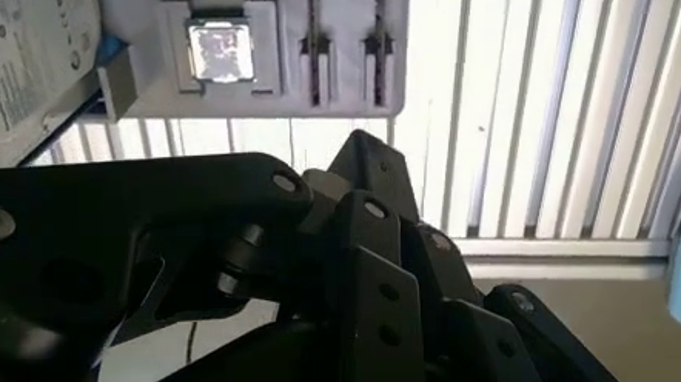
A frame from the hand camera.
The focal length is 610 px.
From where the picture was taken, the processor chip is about 0.339 m away.
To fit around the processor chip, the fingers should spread 0.035 m.
